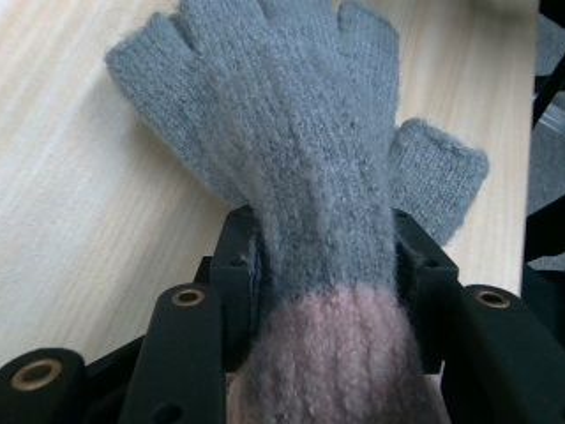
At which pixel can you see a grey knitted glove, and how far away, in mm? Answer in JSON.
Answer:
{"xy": [306, 166], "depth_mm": 83}

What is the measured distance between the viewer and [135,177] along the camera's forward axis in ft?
0.424

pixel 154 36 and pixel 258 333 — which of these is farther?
pixel 154 36

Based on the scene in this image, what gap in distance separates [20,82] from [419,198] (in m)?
0.136

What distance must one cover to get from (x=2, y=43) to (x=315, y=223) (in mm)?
129

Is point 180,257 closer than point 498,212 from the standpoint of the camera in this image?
Yes

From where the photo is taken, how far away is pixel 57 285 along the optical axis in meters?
0.113

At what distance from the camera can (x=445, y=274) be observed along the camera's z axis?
0.247ft

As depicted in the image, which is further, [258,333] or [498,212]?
[498,212]

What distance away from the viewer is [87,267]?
116mm

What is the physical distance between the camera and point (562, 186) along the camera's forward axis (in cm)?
128.1

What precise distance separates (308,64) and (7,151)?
98 millimetres

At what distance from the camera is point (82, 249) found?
11.7 centimetres

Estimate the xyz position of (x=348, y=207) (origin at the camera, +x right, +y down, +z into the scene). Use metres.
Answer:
(0.014, -0.001, 0.081)

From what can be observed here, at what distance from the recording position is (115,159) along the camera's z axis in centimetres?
12.9

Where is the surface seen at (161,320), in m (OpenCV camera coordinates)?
(-0.020, 0.018, 0.064)

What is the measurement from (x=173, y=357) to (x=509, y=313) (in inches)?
2.22

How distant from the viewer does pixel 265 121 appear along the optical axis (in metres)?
0.089
